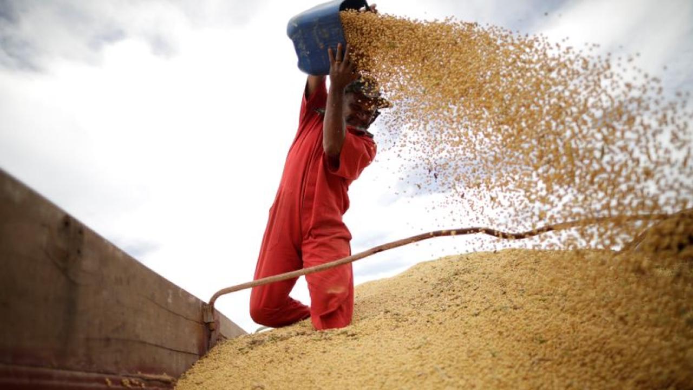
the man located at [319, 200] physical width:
39 centimetres
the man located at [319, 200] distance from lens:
301 centimetres
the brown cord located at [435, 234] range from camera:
239 centimetres
